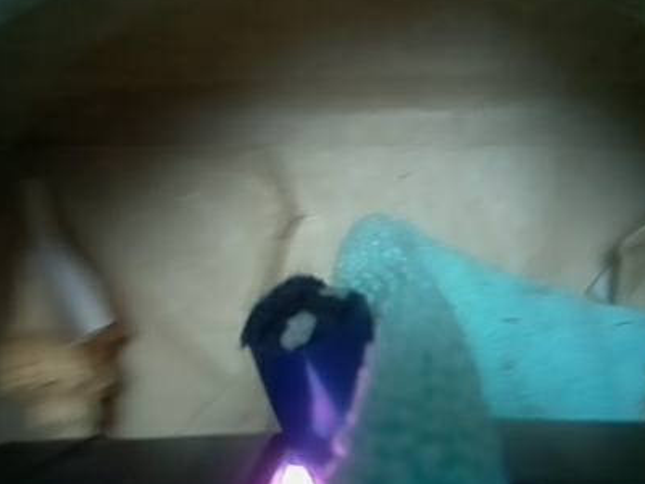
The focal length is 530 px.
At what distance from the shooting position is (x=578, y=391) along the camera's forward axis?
13.9cm

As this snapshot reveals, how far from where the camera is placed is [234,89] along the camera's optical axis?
0.529 feet

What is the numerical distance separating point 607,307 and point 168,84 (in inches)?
5.62

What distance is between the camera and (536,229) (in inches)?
6.02

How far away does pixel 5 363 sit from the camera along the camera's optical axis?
0.16m

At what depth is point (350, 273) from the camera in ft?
0.51

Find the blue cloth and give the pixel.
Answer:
[492, 370]

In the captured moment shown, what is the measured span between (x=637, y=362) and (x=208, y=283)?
5.03 inches

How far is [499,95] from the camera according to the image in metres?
0.16

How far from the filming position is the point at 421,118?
16.1 cm

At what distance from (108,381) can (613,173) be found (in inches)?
6.36

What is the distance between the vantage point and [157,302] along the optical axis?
6.41 inches

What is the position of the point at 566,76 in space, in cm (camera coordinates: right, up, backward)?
(7.0, 4.8, -15.1)

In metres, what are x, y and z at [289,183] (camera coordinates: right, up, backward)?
(-0.010, 0.018, -0.163)

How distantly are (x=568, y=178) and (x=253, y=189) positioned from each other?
0.308 ft
